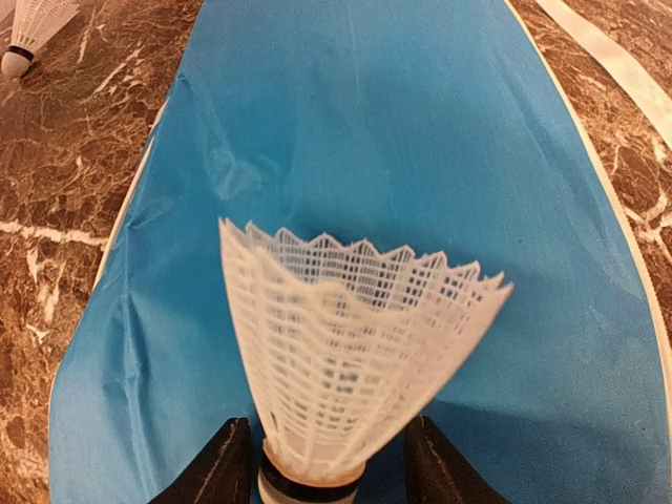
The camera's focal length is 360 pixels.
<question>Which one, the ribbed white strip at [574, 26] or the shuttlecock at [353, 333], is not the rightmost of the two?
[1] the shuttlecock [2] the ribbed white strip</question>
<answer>1</answer>
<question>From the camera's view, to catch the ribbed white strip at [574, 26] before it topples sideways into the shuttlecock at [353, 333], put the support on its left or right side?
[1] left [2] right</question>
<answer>1</answer>
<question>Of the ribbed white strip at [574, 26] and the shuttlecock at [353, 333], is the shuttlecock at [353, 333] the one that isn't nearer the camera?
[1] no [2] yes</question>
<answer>1</answer>
